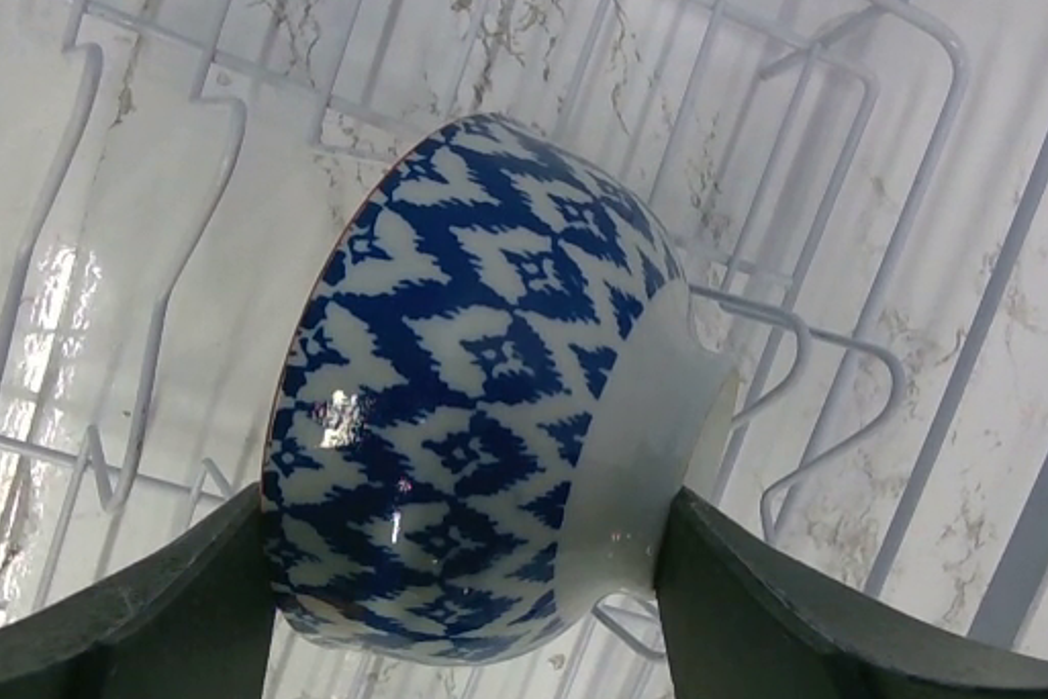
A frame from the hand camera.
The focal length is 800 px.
Operator: Give your best guess for how wide the patterned bowl is. (Unit: inches) Answer in JSON.
Robot: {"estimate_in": 2.7}
Operator: Quick check: how far is the dish rack near column 329, row 27 from the patterned bowl near column 503, row 391? (Unit: inches) Answer in JSON.
Robot: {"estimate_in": 6.0}
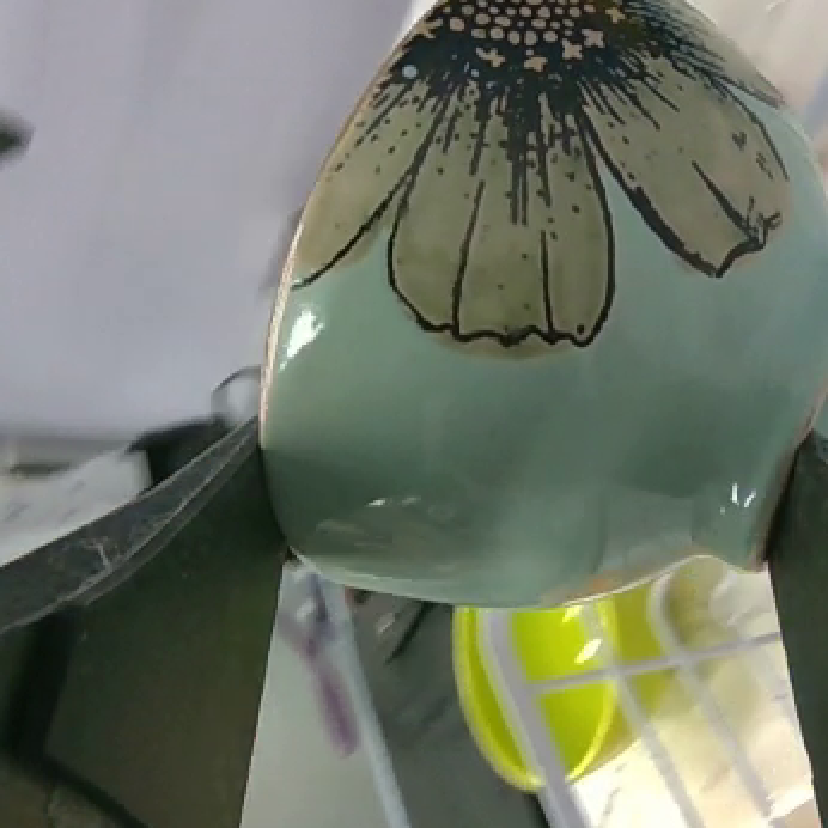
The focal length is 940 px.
Operator: Give your best guess for how wide the pale grey-green flower-painted bowl is. (Unit: inches) Answer in JSON.
Robot: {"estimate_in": 2.9}
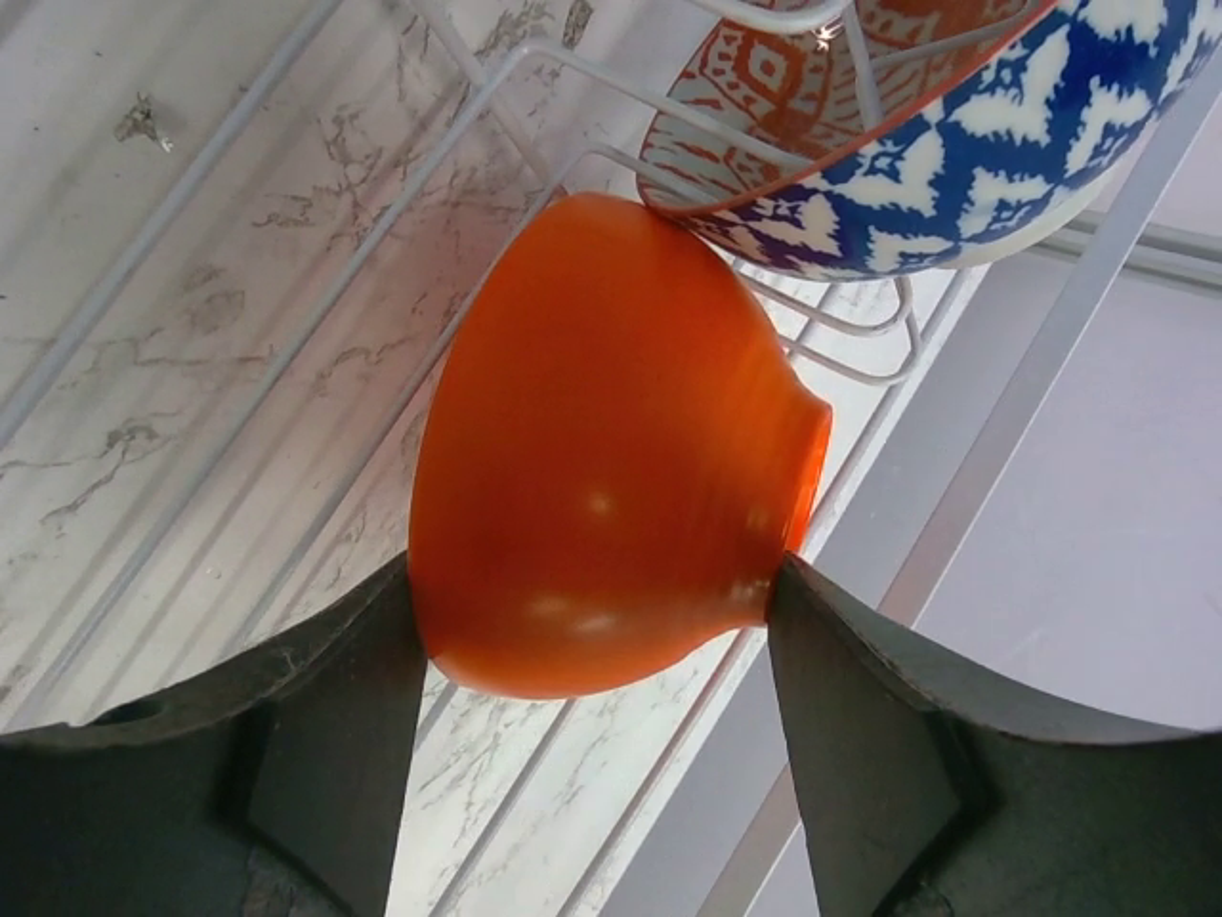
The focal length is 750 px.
Operator: Give your best guess for how wide the orange bowl near column 625, row 444 is. (Unit: inches) Answer in JSON.
Robot: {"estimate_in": 2.8}
